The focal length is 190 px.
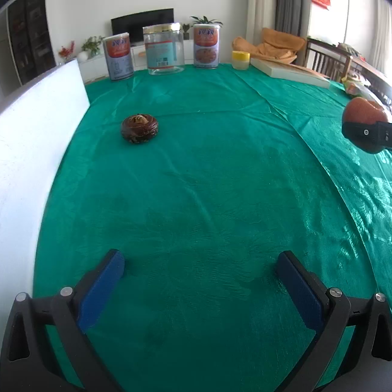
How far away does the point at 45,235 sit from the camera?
0.121m

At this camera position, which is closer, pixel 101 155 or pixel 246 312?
pixel 246 312

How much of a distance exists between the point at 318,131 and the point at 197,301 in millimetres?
257

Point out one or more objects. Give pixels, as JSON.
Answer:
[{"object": "white board", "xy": [5, 181]}]

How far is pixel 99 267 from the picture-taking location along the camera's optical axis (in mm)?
85

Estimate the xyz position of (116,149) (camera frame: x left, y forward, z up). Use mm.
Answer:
(85, 183, 50)

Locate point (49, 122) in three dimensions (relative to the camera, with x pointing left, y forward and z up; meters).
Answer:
(0.171, 0.155, 0.087)

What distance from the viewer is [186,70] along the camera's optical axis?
0.371 metres

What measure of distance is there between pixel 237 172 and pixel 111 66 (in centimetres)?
40.6

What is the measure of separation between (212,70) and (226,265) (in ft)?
1.376

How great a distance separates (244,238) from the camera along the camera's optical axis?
12.1 centimetres

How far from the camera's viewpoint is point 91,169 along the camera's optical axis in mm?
166

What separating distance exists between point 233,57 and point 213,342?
530 millimetres

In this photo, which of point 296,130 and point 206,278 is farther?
point 296,130

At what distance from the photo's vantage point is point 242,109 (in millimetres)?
232

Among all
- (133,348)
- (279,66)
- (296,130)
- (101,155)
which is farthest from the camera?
(279,66)

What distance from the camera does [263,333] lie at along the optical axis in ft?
0.267

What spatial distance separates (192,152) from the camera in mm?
175
